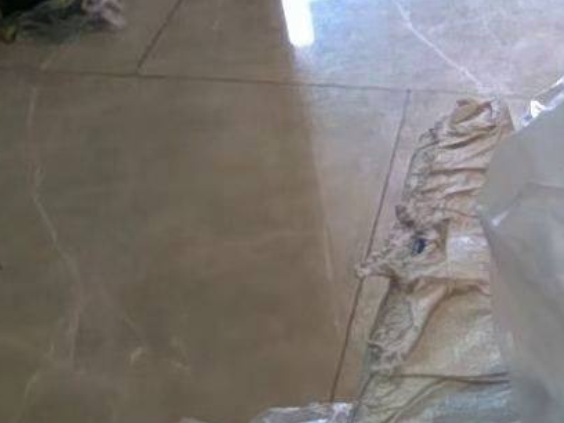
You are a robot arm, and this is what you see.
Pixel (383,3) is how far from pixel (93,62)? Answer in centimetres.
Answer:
44 centimetres
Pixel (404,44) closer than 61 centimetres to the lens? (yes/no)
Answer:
No
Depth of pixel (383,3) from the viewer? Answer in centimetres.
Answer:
139 centimetres
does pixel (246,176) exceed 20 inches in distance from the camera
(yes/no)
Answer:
Yes
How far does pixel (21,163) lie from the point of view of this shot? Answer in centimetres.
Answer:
123 centimetres
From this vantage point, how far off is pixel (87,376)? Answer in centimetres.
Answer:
97 centimetres
